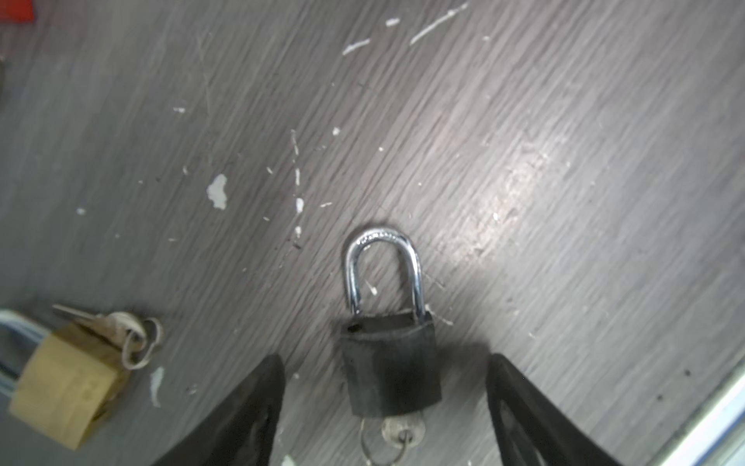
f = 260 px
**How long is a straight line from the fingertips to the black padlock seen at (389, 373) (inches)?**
0.4

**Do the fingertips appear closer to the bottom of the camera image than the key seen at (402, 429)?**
no

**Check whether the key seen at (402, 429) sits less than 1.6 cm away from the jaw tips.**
no

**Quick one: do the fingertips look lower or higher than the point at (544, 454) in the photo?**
higher

